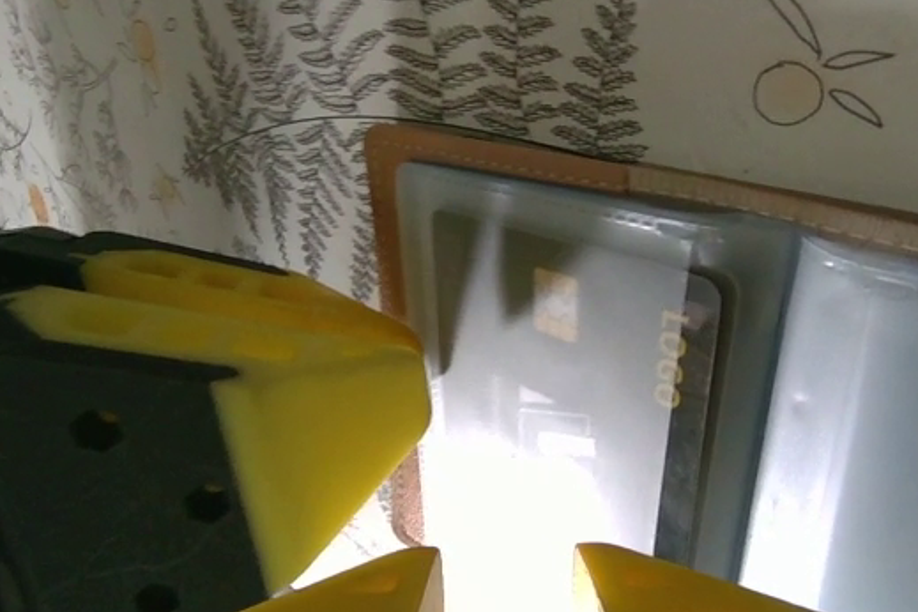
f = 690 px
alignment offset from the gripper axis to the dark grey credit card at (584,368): 1.2 cm right; 1.8 cm up
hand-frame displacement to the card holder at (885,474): 4.5 cm right; 1.9 cm up; 0.3 cm back
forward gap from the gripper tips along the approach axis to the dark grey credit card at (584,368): 2.5 cm
